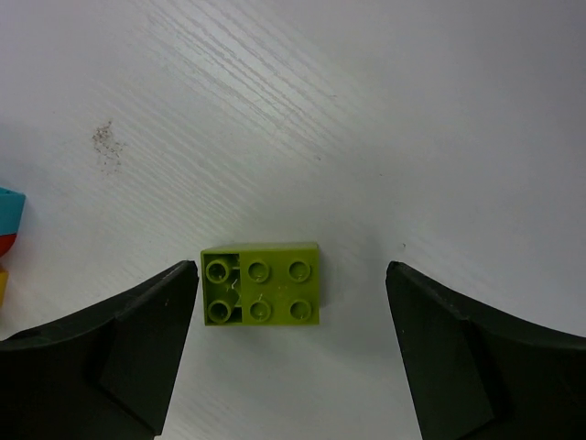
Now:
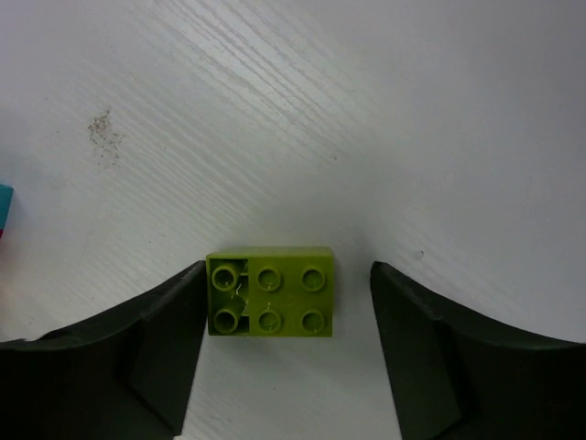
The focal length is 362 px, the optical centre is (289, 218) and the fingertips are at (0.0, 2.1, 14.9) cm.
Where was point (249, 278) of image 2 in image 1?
[240, 271]
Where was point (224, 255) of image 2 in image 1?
[217, 250]
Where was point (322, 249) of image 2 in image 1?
[309, 243]
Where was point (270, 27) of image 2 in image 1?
[256, 41]
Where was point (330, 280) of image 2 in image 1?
[315, 271]
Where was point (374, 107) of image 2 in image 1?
[354, 110]
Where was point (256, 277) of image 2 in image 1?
[247, 270]
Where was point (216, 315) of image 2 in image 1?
[210, 307]
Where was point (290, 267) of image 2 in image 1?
[278, 260]
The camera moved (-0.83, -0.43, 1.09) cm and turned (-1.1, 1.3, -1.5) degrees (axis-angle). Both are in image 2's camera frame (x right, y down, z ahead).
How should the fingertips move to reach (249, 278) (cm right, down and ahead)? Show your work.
In image 1: (240, 271)
Lens distortion: small
Corrected for the turn = (240, 271) rotated by (1.1, -1.3, 1.5) degrees = (230, 263)
Parallax in x = 230 - 249 = -19 px
Pixels from centre = 230 - 289 = -59 px
Depth = (focal length * move right - pixels from centre * move ahead) / parallax = (362 * (-0.83) - (-59) * 1.09) / (-19) = (-300.46 - (-64.31)) / (-19) = -236.15 / (-19) = 12.4 cm
Right of the camera = (x - centre x) * depth / focal length = (249 - 289) * 12.4 / 362 = -1.4 cm
Down from the camera = (y - centre y) * depth / focal length = (278 - 218) * 12.4 / 362 = 2.1 cm
From the fingertips = (right, down, depth) - fingertips = (-1.4, 2.1, 12.4) - (0.0, 2.1, 14.9) = (-1.4, 0.0, -2.5) cm
Would the fingertips close on that exact spot? no
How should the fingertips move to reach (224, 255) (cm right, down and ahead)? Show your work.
In image 1: (217, 250)
Lens distortion: small
Corrected for the turn = (217, 250) rotated by (1.1, -1.3, 1.5) degrees = (208, 241)
Parallax in x = 208 - 224 = -16 px
Pixels from centre = 208 - 289 = -81 px
Depth = (focal length * move right - pixels from centre * move ahead) / parallax = (362 * (-0.83) - (-81) * 1.09) / (-16) = (-300.46 - (-88.29)) / (-16) = -212.17 / (-16) = 13.3 cm
Right of the camera = (x - centre x) * depth / focal length = (224 - 289) * 13.3 / 362 = -2.4 cm
Down from the camera = (y - centre y) * depth / focal length = (255 - 218) * 13.3 / 362 = 1.4 cm
From the fingertips = (right, down, depth) - fingertips = (-2.4, 1.4, 13.3) - (0.0, 2.1, 14.9) = (-2.4, -0.7, -1.6) cm
Would the fingertips close on that exact spot? no
